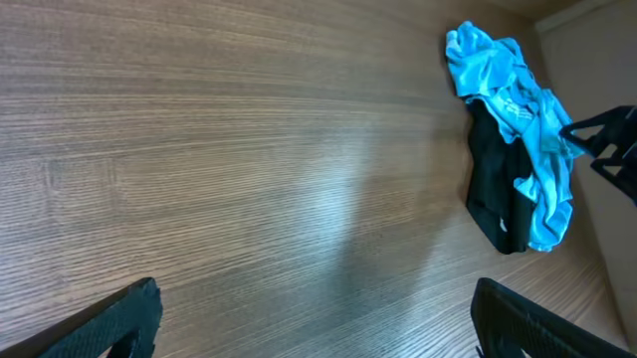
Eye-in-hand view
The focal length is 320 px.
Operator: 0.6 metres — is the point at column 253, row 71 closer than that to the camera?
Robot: Yes.
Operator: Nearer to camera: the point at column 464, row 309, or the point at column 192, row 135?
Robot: point at column 192, row 135
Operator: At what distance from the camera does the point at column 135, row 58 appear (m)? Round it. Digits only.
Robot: 0.26
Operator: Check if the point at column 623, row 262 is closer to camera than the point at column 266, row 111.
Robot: No.
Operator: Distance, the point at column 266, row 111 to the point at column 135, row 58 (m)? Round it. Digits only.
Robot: 0.12
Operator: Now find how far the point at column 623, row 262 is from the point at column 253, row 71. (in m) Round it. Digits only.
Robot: 0.88
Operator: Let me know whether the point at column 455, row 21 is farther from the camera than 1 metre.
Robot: No.
